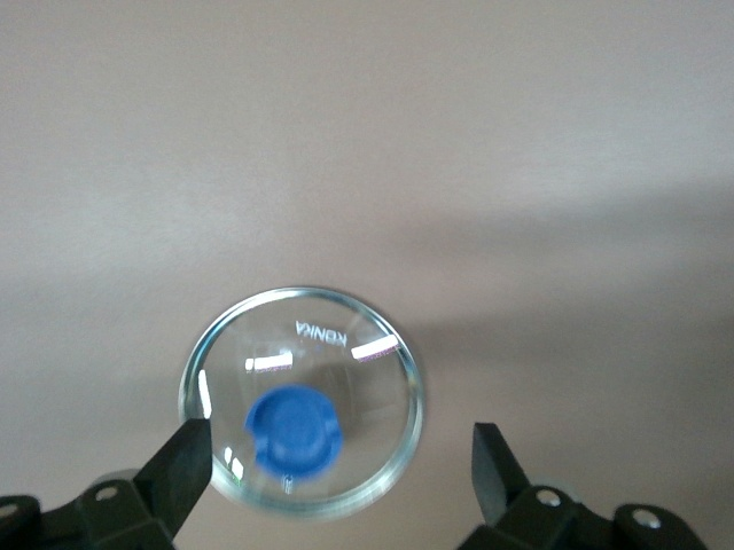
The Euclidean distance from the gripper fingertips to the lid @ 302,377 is 16 cm.
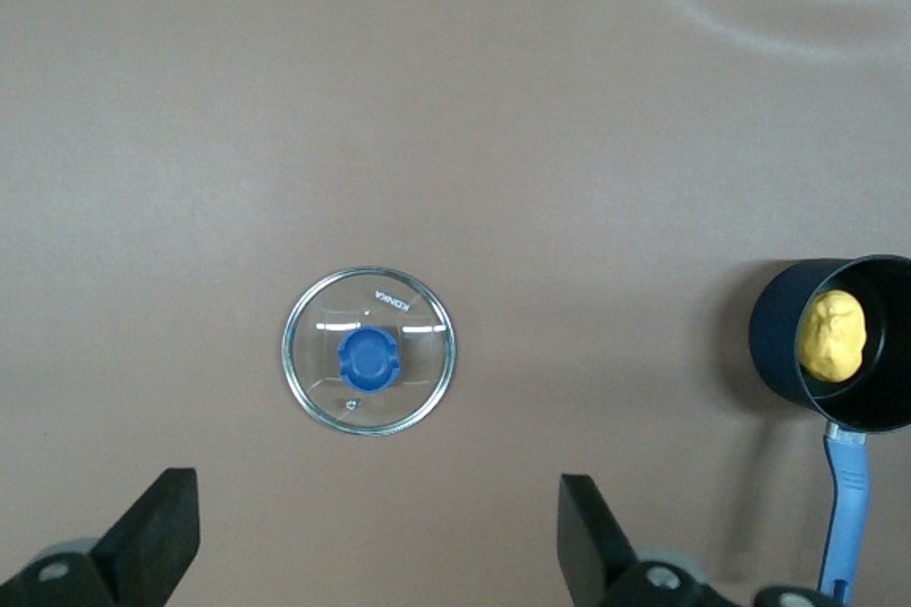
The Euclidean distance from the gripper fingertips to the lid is 41 cm.
